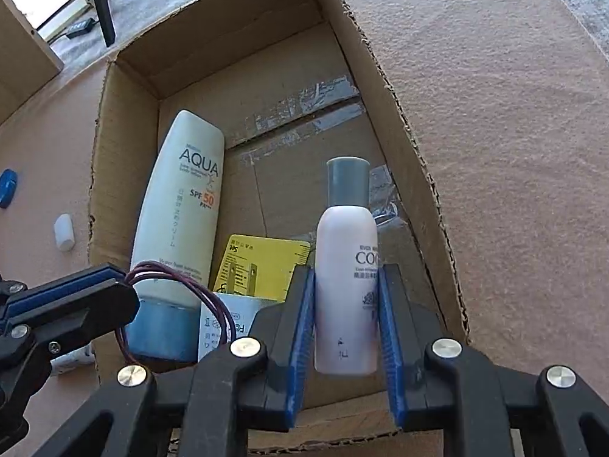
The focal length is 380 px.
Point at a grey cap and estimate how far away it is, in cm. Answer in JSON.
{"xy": [348, 183], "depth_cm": 12.5}
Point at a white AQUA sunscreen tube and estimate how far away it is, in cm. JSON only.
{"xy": [182, 208], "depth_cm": 19.1}
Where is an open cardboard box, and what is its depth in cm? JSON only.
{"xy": [118, 147], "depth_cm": 21.6}
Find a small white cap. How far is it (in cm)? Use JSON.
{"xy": [64, 233], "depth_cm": 25.2}
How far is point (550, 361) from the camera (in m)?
0.146
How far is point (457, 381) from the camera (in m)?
0.068
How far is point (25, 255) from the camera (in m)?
0.276
